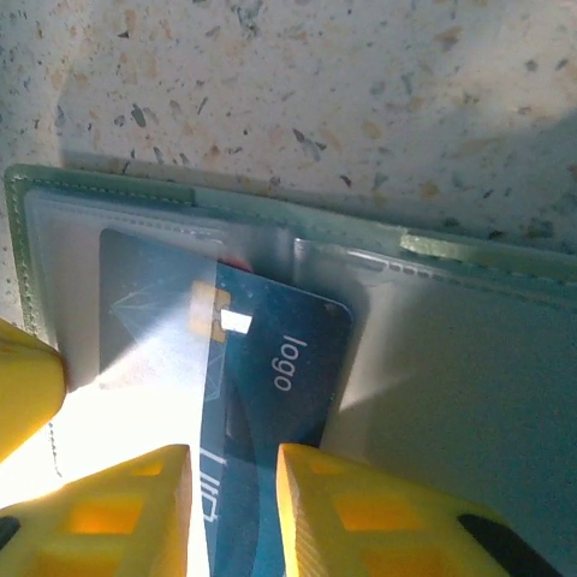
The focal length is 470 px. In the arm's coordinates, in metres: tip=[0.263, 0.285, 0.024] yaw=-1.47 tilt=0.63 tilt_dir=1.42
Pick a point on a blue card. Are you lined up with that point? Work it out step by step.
Blue card: at (286, 362)
Where the gripper would land if lowered vertically: (250, 452)
Error right in the picture ≈ 0.007 m
Error up in the picture ≈ 0.022 m
Picture right, in the arm's axes = (cos(yaw), sin(yaw)) = (cos(-1.47), sin(-1.47)) = (0.101, -0.995)
Picture up, in the arm's axes = (-sin(yaw), cos(yaw)) = (0.995, 0.101)
Move = error right * picture right + error up * picture up = 0.007 * (0.101, -0.995) + 0.022 * (0.995, 0.101) = (0.023, -0.005) m
Goal = tip + move = (0.263, 0.285) + (0.023, -0.005) = (0.286, 0.280) m
Distance to move = sqrt(0.023^2 + (-0.005)^2) = 0.024 m
Lined up (within 0.02 m)? 0.024 >= 0.02, so no
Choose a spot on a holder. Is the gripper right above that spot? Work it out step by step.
Holder: at (467, 398)
Where the gripper would land if lowered vertically: (250, 452)
Error right in the picture ≈ 0.037 m
Error up in the picture ≈ 0.022 m
Picture right, in the arm's axes = (cos(yaw), sin(yaw)) = (cos(-1.47), sin(-1.47)) = (0.101, -0.995)
Picture up, in the arm's axes = (-sin(yaw), cos(yaw)) = (0.995, 0.101)
Move = error right * picture right + error up * picture up = 0.037 * (0.101, -0.995) + 0.022 * (0.995, 0.101) = (0.026, -0.035) m
Goal = tip + move = (0.263, 0.285) + (0.026, -0.035) = (0.289, 0.250) m
Distance to move = sqrt(0.026^2 + (-0.035)^2) = 0.044 m
Lined up (within 0.02 m)? 0.044 >= 0.02, so no
